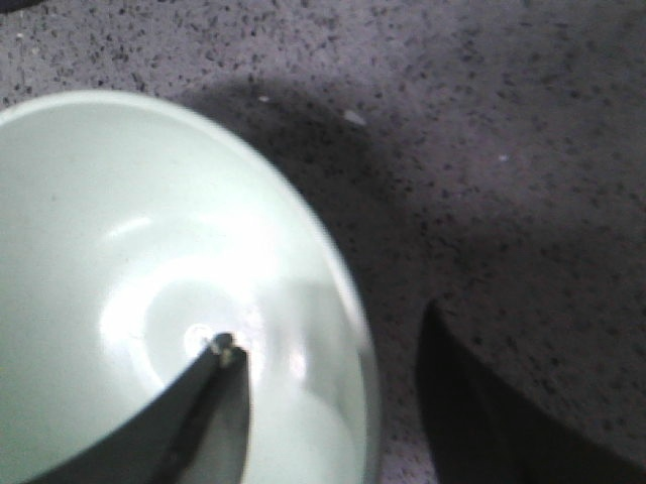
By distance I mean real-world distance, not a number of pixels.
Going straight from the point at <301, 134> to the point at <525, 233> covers 2.9 in.
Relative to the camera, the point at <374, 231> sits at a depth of 6.0 in.
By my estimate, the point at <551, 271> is 5.5 in from the camera.
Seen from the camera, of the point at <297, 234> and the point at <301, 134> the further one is the point at <301, 134>.
